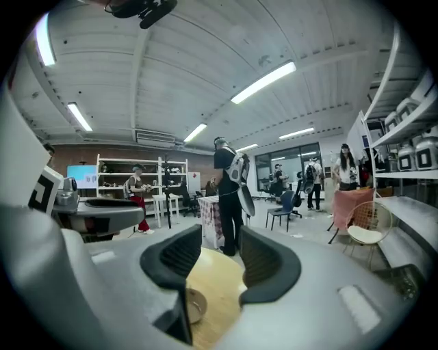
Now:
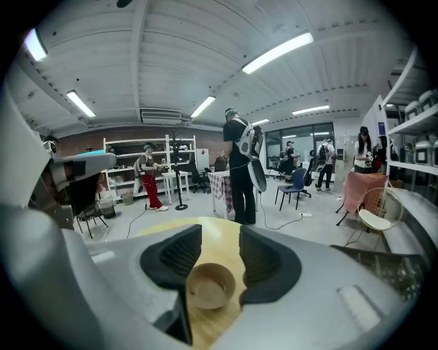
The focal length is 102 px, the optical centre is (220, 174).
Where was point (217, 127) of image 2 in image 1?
[210, 151]
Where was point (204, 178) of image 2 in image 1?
[195, 201]
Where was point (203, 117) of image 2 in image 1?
[196, 141]
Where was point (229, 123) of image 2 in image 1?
[219, 151]
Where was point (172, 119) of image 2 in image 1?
[166, 142]
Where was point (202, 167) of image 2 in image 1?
[194, 190]
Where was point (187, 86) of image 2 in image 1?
[181, 113]
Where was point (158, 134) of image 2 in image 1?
[151, 156]
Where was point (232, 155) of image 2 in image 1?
[222, 182]
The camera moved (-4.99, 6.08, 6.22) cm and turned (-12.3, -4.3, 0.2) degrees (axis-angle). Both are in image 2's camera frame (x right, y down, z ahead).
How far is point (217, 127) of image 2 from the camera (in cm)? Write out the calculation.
Match in image 1: (210, 151)
Lens distortion: small
Corrected for the turn = (210, 151) rotated by (12.3, 4.3, -0.2) degrees = (217, 127)
Parallax in x = 217 − 217 = 0 px, too small to triangulate
Depth by eye ≈ 457.8 cm
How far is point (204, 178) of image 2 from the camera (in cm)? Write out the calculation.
Match in image 1: (195, 201)
Lens distortion: small
Corrected for the turn = (195, 201) rotated by (12.3, 4.3, -0.2) degrees = (204, 178)
Parallax in x = 204 − 204 = 0 px, too small to triangulate
Depth by eye ≈ 345.6 cm
